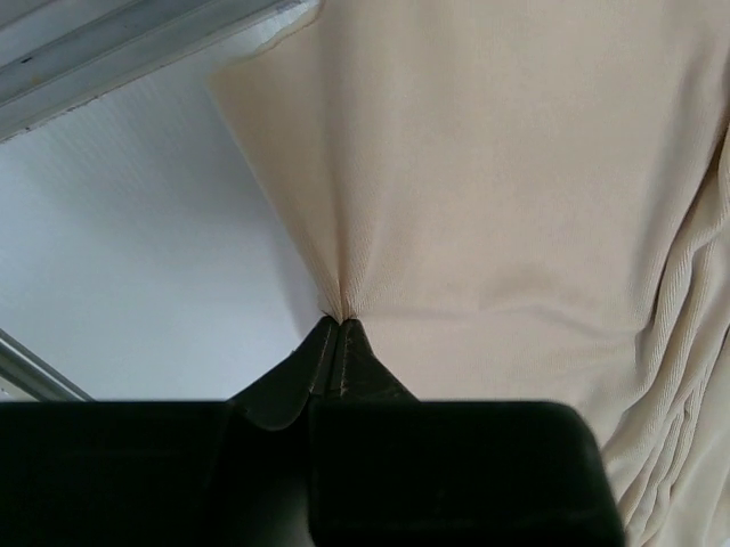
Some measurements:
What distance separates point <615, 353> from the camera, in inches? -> 9.3 in
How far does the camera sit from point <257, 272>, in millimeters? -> 198 mm
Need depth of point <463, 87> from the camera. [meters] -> 0.148 m
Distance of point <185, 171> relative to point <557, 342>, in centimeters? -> 19.4 cm
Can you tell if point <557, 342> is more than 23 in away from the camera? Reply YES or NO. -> NO
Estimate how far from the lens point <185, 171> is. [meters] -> 0.165 m
